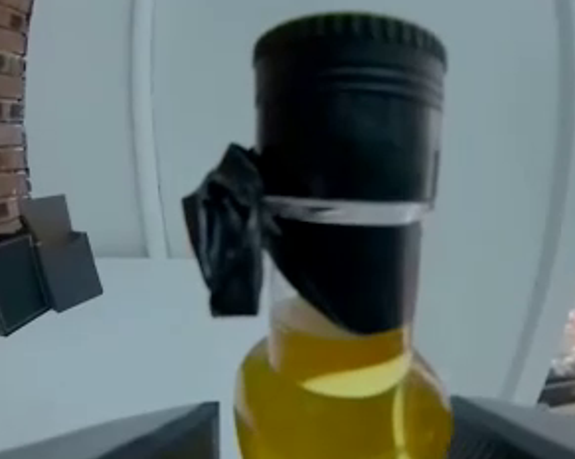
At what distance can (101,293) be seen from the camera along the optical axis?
1.404 feet

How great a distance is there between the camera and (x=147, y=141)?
0.57m

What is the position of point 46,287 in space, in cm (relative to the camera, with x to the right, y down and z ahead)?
(-33.9, 7.4, 35.5)

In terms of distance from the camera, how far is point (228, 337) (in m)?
0.32

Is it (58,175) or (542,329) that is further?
(58,175)

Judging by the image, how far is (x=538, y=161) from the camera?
0.48 metres

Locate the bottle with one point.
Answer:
[338,420]

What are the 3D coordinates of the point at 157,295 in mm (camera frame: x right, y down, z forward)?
(-199, 98, 430)

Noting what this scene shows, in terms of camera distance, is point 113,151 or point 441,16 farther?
point 113,151

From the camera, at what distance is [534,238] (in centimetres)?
50.7

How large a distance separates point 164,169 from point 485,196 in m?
0.65

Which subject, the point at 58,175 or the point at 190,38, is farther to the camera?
the point at 58,175

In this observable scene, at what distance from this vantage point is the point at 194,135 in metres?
0.57

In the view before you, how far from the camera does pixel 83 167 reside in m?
0.61

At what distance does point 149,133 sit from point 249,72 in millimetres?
232

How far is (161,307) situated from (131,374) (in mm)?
143

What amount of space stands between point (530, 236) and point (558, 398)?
852 mm

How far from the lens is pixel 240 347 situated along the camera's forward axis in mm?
304
